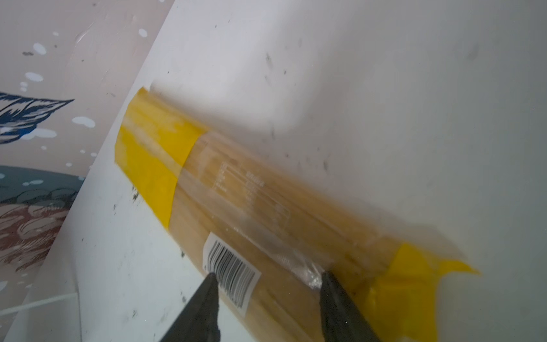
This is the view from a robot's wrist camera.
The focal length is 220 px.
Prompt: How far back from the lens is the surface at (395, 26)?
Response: 10.9 centimetres

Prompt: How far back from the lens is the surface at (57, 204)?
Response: 41.5 centimetres

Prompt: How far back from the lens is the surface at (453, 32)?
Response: 9.5 centimetres

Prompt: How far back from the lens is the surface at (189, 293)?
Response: 17.9 centimetres

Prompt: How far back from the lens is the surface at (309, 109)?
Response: 13.3 centimetres

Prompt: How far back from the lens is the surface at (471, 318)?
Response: 8.6 centimetres

